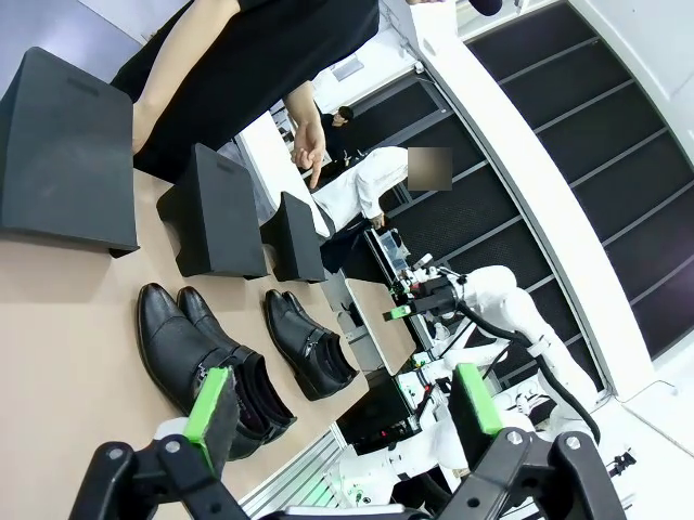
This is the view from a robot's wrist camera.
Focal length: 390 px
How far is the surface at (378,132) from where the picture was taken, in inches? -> roughly 203.4 in
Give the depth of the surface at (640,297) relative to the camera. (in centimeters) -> roughly 354.7 cm
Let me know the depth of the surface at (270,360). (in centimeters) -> roughly 78.0 cm
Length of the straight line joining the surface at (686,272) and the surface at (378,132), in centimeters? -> roughly 438.9 cm
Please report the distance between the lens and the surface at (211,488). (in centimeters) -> roughly 8.8 cm
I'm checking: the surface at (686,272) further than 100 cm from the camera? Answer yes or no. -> yes
